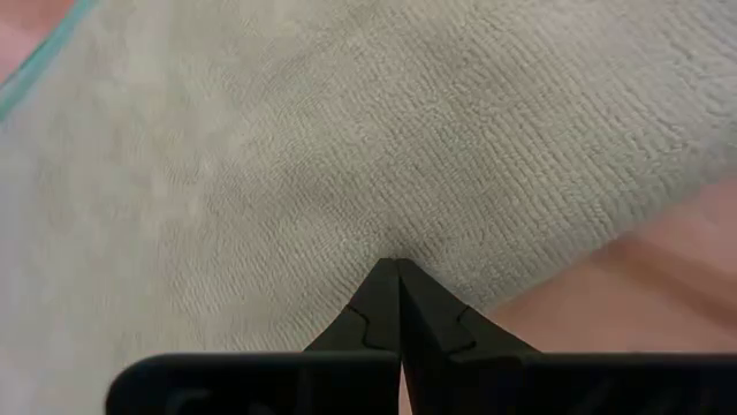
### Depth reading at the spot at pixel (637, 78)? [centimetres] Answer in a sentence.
Seen from the camera, the spot at pixel (637, 78) lies at a depth of 9.3 cm.

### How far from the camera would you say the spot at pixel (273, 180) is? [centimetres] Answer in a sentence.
The camera sees the spot at pixel (273, 180) at a depth of 12.5 cm.

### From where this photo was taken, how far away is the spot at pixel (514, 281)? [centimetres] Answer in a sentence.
The scene depth at the spot at pixel (514, 281) is 10.1 cm.

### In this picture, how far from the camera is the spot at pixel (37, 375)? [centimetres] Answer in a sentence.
Seen from the camera, the spot at pixel (37, 375) lies at a depth of 16.2 cm.

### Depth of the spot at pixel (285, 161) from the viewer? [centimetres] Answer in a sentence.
Seen from the camera, the spot at pixel (285, 161) lies at a depth of 12.4 cm.

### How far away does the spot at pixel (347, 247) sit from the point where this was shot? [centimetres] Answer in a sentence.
The scene depth at the spot at pixel (347, 247) is 11.7 cm.

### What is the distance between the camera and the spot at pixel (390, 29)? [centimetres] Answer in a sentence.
The camera is separated from the spot at pixel (390, 29) by 11.4 cm.

